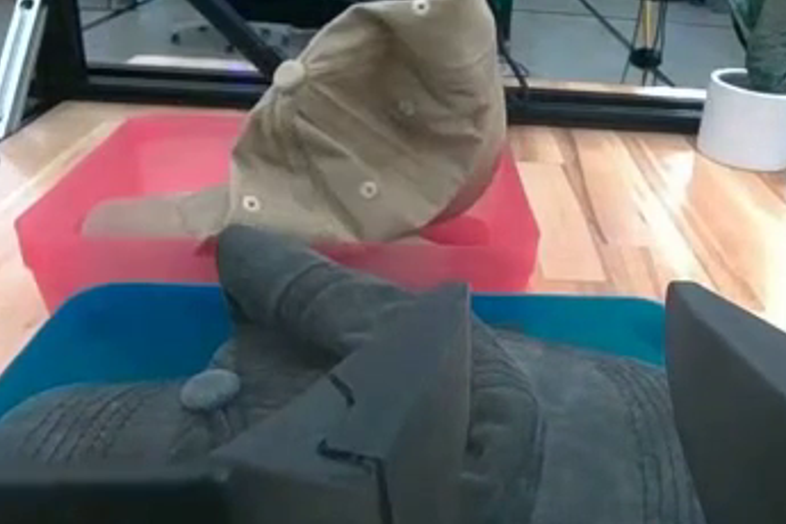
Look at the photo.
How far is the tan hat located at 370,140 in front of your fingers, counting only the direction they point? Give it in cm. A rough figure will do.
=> 24
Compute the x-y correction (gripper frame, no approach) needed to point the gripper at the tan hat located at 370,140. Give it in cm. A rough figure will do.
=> 8 left, 5 down
